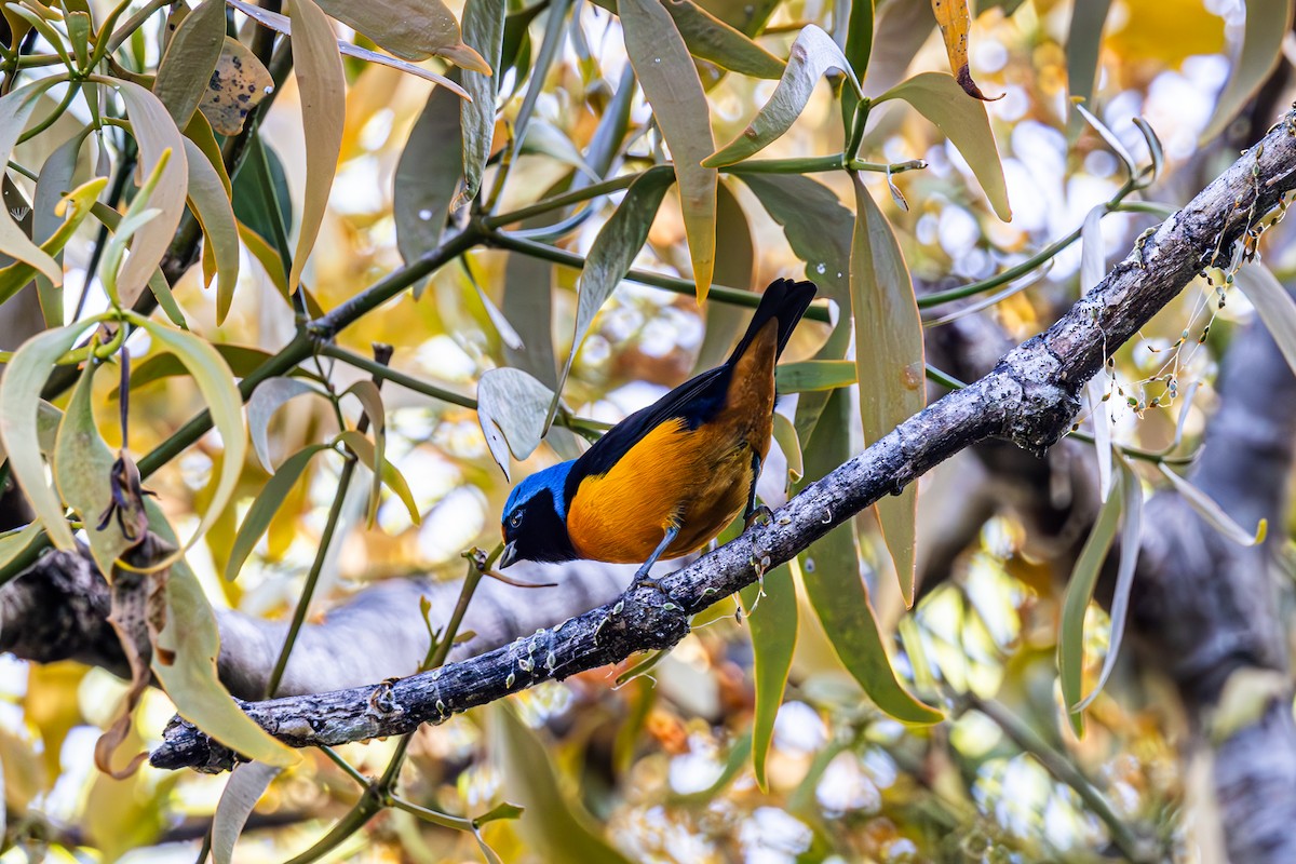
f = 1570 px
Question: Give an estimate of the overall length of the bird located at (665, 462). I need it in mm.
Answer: 111 millimetres

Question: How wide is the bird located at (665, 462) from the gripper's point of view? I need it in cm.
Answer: 3.8 centimetres

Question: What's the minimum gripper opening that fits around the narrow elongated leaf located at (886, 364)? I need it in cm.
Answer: 1.5 centimetres

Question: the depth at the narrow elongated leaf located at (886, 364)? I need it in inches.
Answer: 13.7 inches

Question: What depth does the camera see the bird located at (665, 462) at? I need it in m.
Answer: 0.412 metres

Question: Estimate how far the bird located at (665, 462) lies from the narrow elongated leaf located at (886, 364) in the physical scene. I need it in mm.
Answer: 84 millimetres

